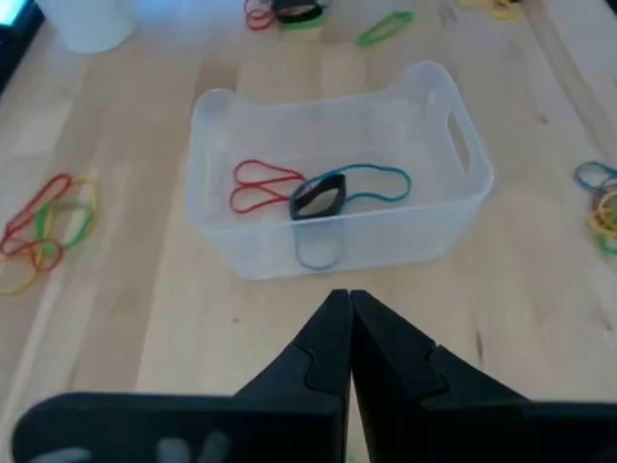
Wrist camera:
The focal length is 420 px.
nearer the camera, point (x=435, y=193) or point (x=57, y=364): Point (x=57, y=364)
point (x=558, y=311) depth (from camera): 28.9 cm
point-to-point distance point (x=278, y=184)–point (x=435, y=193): 13.3 cm
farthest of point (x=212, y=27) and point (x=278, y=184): Point (x=212, y=27)
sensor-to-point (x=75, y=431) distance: 3.5 cm
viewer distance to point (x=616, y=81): 41.1 cm
